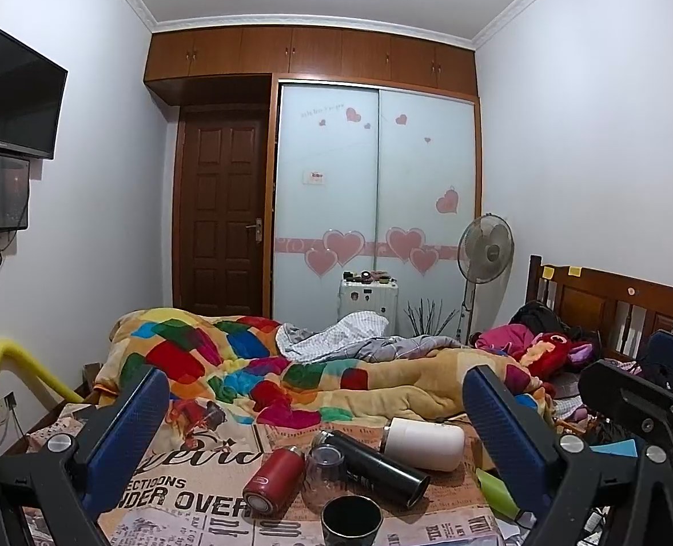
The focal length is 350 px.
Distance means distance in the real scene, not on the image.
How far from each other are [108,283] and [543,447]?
2357 mm

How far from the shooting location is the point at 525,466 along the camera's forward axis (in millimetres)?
76

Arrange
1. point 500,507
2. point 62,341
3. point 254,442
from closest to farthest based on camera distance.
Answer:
point 500,507, point 254,442, point 62,341

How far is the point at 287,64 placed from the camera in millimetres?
2164

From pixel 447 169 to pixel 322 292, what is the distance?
126.6 cm

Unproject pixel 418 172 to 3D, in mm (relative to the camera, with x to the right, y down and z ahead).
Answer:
(590, -713, 2386)

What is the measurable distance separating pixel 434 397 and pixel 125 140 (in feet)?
7.744

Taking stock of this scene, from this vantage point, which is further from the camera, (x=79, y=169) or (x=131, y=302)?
(x=131, y=302)

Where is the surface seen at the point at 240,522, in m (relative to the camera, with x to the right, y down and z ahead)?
(-0.132, 0.361, 0.399)

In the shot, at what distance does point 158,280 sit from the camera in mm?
2803

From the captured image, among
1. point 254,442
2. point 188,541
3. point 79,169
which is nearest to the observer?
point 188,541

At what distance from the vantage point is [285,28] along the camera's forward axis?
2.113m

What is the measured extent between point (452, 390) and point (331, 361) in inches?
15.77

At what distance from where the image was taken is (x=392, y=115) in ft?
7.591

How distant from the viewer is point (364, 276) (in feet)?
7.311

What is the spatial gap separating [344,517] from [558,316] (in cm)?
155.6

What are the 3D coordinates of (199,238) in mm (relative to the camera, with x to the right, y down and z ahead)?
(-1184, -300, 2889)

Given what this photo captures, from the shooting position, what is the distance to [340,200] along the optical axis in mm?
2374

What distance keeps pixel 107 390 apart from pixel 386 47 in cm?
266.5

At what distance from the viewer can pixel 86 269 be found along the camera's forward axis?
5.345 feet

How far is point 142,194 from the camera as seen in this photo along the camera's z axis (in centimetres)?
235.1

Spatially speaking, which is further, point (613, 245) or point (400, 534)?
point (613, 245)

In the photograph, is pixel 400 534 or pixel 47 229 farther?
pixel 47 229
